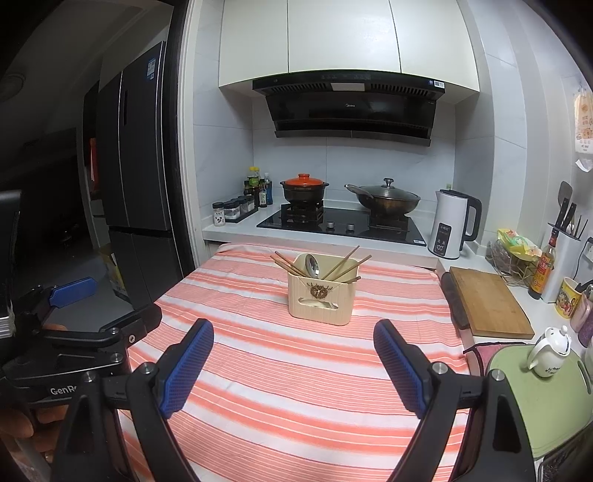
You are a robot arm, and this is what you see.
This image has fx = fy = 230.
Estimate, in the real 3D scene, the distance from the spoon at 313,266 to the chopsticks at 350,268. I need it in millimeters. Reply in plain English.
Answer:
Just about 104 millimeters.
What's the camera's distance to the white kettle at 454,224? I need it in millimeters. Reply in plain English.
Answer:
The camera is 653 millimeters from the white kettle at 454,224.
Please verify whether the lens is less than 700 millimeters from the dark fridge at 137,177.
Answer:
No
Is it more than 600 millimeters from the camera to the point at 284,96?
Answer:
Yes
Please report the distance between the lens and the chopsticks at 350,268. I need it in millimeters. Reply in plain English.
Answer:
Approximately 554 millimeters.
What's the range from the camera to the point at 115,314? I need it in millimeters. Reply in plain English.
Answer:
Around 1543 millimeters.
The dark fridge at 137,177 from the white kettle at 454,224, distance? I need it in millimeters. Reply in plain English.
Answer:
1484 millimeters
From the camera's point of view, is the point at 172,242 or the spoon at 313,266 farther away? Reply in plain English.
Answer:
The point at 172,242 is further away.
